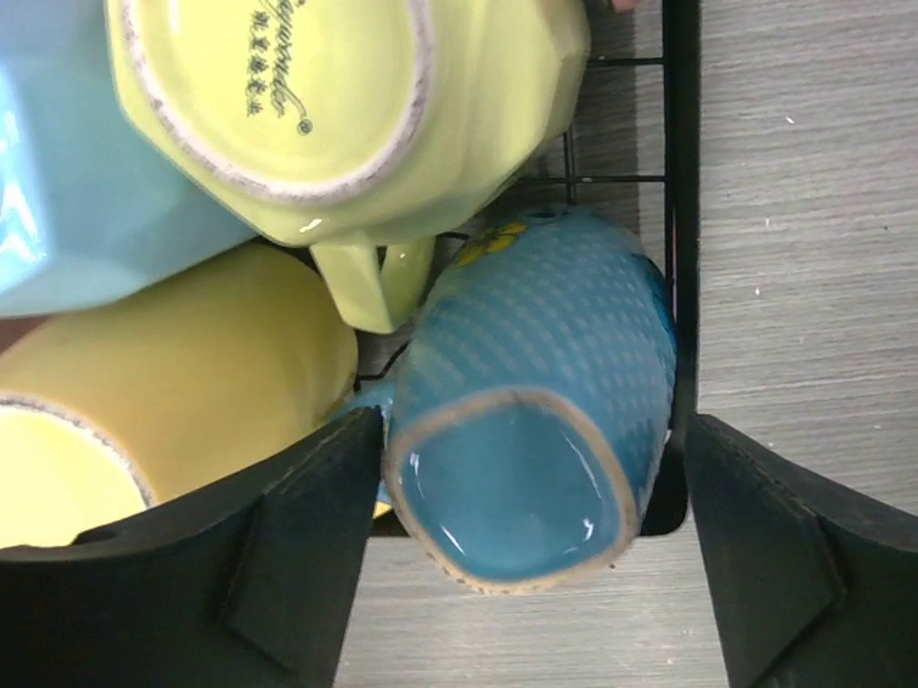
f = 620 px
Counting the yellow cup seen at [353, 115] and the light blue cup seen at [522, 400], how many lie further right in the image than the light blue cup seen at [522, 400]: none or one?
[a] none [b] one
a
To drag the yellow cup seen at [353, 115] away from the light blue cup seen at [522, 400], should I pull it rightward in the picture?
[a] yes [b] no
b
